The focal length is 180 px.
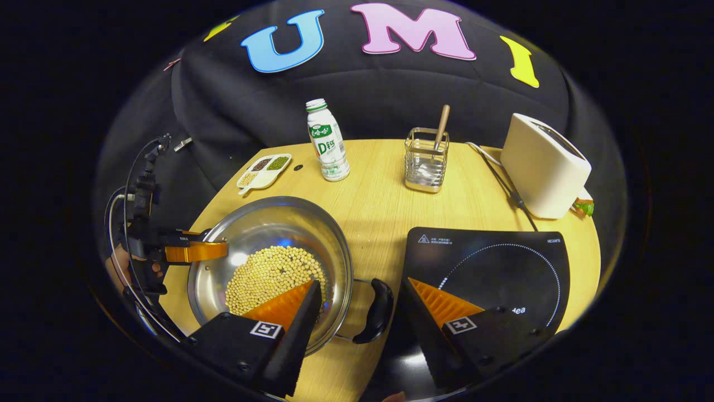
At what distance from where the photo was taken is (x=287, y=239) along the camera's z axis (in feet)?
0.858

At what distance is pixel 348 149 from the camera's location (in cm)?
51.4

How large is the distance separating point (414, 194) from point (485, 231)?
0.551 feet

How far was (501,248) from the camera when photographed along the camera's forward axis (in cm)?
17.5

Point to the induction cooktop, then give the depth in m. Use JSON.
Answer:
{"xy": [491, 273], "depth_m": 0.157}

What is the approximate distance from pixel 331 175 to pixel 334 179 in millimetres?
15

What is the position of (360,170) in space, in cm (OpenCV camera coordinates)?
(0.6, -9.6, 42.8)

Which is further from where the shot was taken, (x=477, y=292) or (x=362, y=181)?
(x=362, y=181)

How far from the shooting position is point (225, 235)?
238 millimetres

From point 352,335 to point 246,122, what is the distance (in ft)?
2.803

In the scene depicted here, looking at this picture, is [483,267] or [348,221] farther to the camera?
[348,221]

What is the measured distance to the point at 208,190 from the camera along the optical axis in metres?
0.760

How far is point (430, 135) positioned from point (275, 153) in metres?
0.583

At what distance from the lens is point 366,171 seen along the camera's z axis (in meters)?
0.420

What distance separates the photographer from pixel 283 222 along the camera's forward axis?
0.854ft

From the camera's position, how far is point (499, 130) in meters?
0.459

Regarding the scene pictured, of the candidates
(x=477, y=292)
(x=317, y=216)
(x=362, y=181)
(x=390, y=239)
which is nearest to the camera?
(x=477, y=292)

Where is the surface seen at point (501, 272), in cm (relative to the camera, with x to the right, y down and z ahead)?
(17.5, 9.3, 15.2)
